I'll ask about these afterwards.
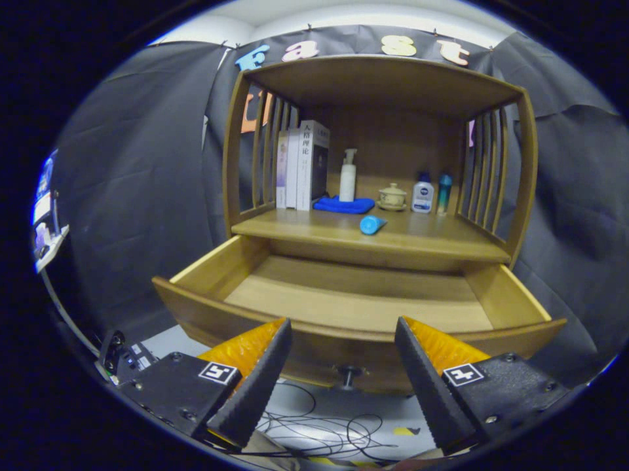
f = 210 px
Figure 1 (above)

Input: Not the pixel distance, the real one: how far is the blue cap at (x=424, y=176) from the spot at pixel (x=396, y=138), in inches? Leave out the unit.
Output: 6.3
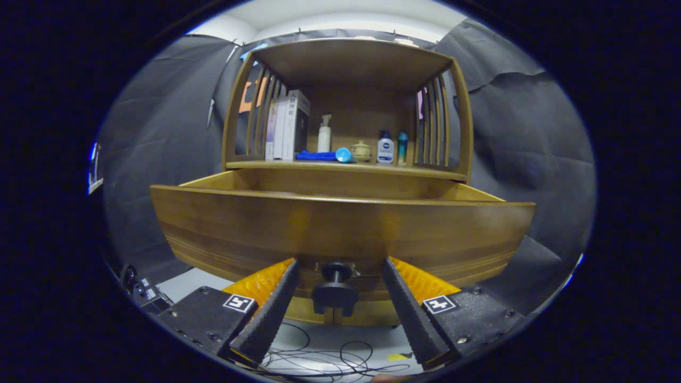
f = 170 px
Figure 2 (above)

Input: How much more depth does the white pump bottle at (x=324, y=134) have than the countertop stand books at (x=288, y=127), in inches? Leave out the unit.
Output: 4.4
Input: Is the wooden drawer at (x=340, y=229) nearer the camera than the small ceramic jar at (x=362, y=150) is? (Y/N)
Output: Y
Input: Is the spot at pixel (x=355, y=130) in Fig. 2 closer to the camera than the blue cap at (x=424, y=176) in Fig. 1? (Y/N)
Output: N
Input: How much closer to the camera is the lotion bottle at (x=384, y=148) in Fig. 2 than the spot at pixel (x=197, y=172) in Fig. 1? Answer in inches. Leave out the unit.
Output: 16.7
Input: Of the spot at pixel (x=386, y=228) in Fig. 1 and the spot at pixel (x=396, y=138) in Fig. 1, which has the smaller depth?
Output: spot at pixel (x=386, y=228) in Fig. 1
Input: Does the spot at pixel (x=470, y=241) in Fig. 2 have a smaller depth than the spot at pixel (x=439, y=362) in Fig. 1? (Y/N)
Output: N
